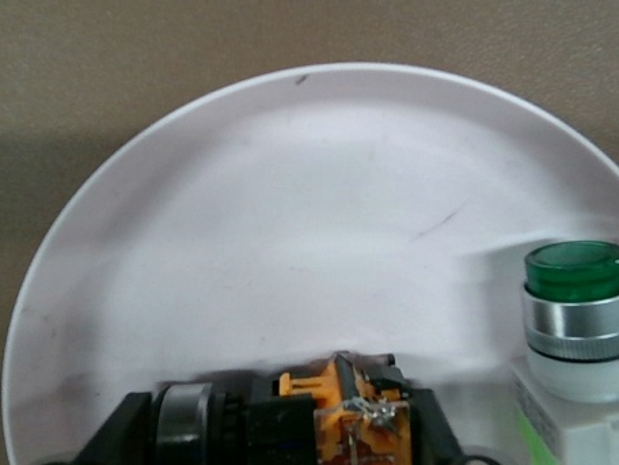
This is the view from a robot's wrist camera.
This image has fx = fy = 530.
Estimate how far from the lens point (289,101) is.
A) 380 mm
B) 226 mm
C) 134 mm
C) 134 mm

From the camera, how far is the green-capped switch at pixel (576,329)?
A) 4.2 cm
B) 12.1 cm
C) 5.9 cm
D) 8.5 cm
B) 12.1 cm

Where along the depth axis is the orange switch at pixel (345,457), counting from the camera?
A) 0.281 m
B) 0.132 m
B) 0.132 m

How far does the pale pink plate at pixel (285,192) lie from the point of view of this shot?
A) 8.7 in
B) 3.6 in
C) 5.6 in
C) 5.6 in

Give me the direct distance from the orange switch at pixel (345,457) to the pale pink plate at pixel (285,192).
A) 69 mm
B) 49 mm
A) 69 mm

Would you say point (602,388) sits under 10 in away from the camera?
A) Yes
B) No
A) Yes

